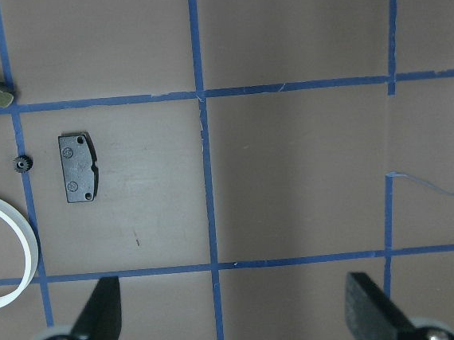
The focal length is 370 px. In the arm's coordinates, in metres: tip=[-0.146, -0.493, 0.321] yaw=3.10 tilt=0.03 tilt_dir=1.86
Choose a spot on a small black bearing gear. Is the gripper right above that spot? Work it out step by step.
Small black bearing gear: at (22, 164)
Spot straight below the gripper: (210, 158)
Error right in the picture: about -0.245 m
Error up in the picture: about -0.001 m
Picture right, in the arm's axes = (cos(yaw), sin(yaw)) = (cos(3.10), sin(3.10)) = (-0.999, 0.042)
Picture up, in the arm's axes = (-sin(yaw), cos(yaw)) = (-0.042, -0.999)
Move = error right * picture right + error up * picture up = -0.245 * (-0.999, 0.042) + (-0.001) * (-0.042, -0.999) = (0.245, -0.009) m
Target = tip + move = (-0.146, -0.493) + (0.245, -0.009) = (0.099, -0.502) m
Length of the move = sqrt(0.245^2 + (-0.009)^2) = 0.245 m
Lined up (within 0.02 m)? 0.245 >= 0.02, so no
